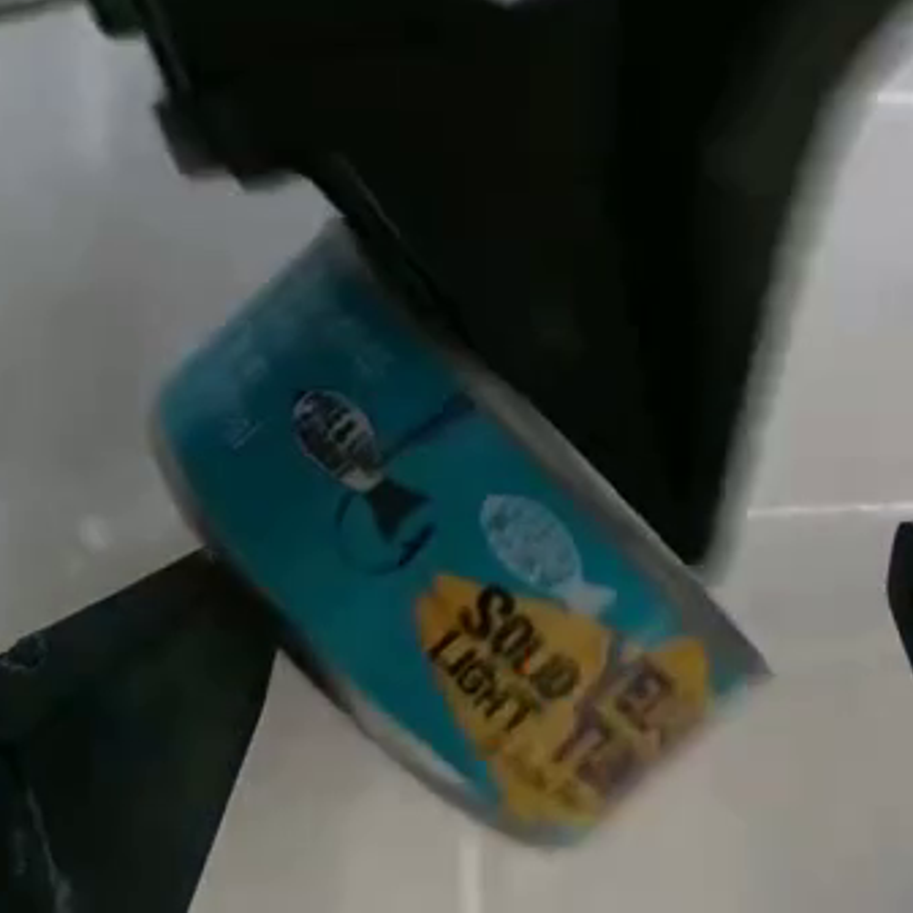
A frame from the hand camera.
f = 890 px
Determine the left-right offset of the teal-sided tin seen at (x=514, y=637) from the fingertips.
1.2 centimeters left
